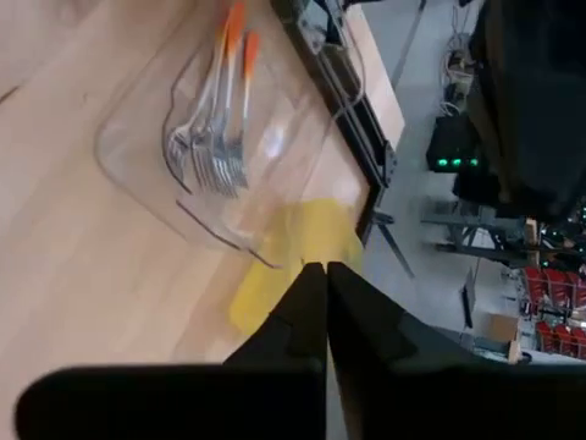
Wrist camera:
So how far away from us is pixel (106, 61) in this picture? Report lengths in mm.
306 millimetres

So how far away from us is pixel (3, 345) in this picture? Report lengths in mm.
263 millimetres

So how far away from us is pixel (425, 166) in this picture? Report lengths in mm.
3342 millimetres

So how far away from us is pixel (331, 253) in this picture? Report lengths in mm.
556 millimetres

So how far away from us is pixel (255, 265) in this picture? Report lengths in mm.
465 millimetres

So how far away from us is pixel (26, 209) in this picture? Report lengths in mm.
268 millimetres

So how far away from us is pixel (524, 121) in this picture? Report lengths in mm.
109 millimetres

